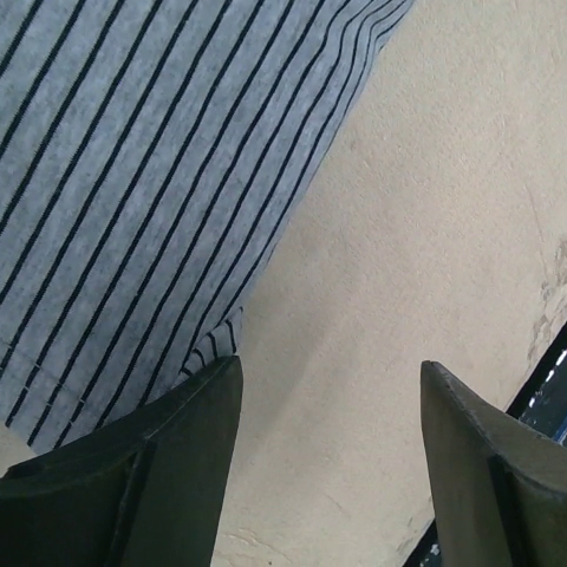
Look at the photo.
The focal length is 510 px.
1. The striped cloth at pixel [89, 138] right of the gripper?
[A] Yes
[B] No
B
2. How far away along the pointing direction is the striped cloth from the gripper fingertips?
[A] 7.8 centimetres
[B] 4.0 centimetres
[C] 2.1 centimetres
C
